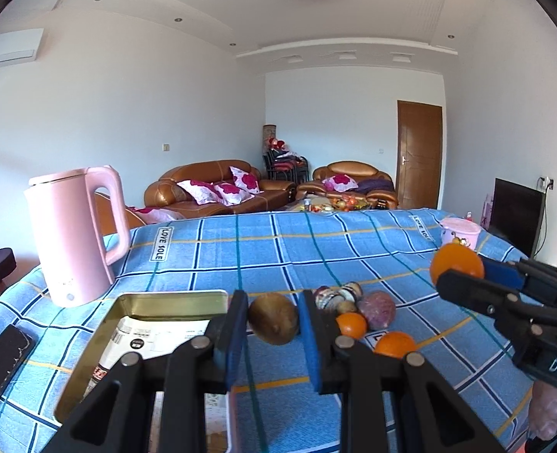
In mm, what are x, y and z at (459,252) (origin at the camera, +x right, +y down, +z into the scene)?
(114, 15, 115)

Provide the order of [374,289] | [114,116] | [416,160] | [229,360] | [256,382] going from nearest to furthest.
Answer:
[229,360] < [256,382] < [374,289] < [114,116] < [416,160]

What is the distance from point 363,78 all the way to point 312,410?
15.785 ft

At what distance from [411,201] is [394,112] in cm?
168.3

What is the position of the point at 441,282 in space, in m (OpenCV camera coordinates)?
(0.097, 0.032, 0.113)

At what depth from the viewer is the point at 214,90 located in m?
3.095

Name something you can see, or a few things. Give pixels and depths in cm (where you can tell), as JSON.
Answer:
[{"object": "wooden door", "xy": [419, 154], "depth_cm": 364.2}, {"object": "purple fruit", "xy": [378, 309], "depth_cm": 24.2}, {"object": "open pink tin", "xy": [137, 345], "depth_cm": 21.7}, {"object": "pink kettle", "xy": [74, 240], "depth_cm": 26.3}, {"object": "blue checked cloth", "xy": [280, 252], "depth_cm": 44.6}, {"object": "phone", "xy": [4, 364]}]

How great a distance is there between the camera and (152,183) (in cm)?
238.3

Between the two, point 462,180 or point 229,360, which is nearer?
point 229,360

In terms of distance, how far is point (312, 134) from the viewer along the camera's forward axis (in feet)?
14.001

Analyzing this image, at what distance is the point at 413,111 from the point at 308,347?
4720mm

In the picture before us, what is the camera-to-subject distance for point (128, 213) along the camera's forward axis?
3.382 feet

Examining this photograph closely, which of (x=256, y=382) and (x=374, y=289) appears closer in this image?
(x=256, y=382)

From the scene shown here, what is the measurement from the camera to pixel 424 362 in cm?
5.9

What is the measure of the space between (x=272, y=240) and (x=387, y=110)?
170.76 inches

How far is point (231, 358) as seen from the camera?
0.071m

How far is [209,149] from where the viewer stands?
322.5cm

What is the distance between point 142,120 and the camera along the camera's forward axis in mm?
2131
